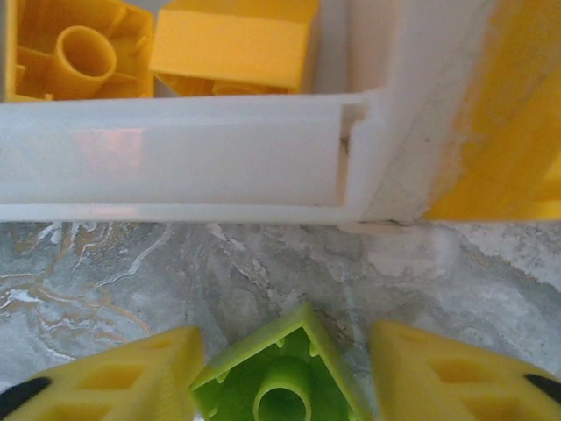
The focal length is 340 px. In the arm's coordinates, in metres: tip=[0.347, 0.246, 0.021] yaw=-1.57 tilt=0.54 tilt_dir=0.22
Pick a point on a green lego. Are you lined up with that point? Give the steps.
Green lego: at (272, 373)
Where the gripper would land: (285, 340)
Gap right in the image ≈ -0.002 m
Gap up in the image ≈ -0.005 m
Image right, in the arm's axes = (cos(yaw), sin(yaw)) = (cos(-1.57), sin(-1.57)) = (0.001, -1.000)
Image up, in the arm's axes = (-sin(yaw), cos(yaw)) = (1.000, 0.001)
Move = gap right × image right + gap up × image up = -0.002 × (0.001, -1.000) + (-0.005) × (1.000, 0.001) = (-0.005, 0.002) m
Target = tip + move = (0.347, 0.246) + (-0.005, 0.002) = (0.342, 0.248) m
Distance to move = √((-0.005)² + 0.002²) = 0.005 m
Lined up (within 0.02 m)? 0.005 < 0.02, so yes
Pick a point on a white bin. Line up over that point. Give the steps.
White bin: at (174, 158)
Where the gripper would land: (285, 340)
Gap right in the image ≈ -0.015 m
Gap up in the image ≈ 0.042 m
Image right, in the arm's axes = (cos(yaw), sin(yaw)) = (cos(-1.57), sin(-1.57)) = (0.001, -1.000)
Image up, in the arm's axes = (-sin(yaw), cos(yaw)) = (1.000, 0.001)
Move = gap right × image right + gap up × image up = -0.015 × (0.001, -1.000) + 0.042 × (1.000, 0.001) = (0.042, 0.015) m
Target = tip + move = (0.347, 0.246) + (0.042, 0.015) = (0.389, 0.261) m
Distance to move = √(0.042² + 0.015²) = 0.045 m
Lined up before moving (within 0.02 m)? 0.045 ≥ 0.02, so no
